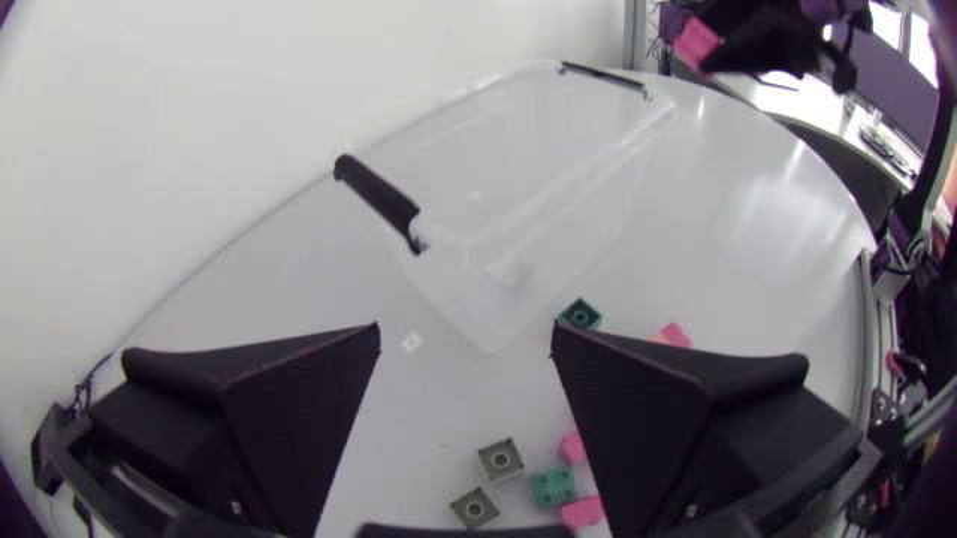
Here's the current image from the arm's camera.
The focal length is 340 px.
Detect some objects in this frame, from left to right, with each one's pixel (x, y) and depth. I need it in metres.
- clear plastic bin: [491, 154]; 0.385 m
- teal toy brick: [557, 486]; 0.199 m
- teal toy brick: [580, 314]; 0.302 m

